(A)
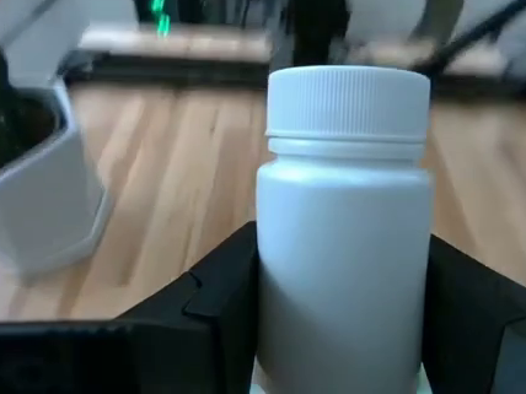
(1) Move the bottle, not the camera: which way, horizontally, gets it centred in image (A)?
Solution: left
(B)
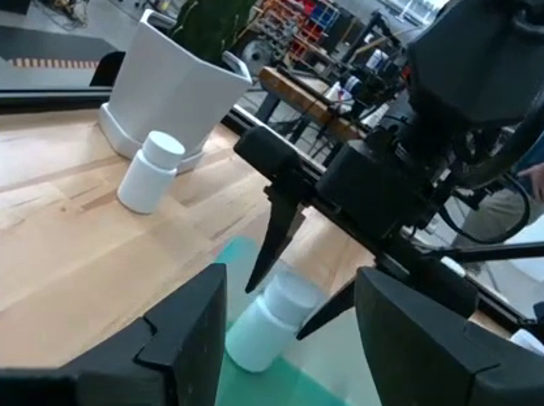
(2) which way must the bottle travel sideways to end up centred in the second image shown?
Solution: right
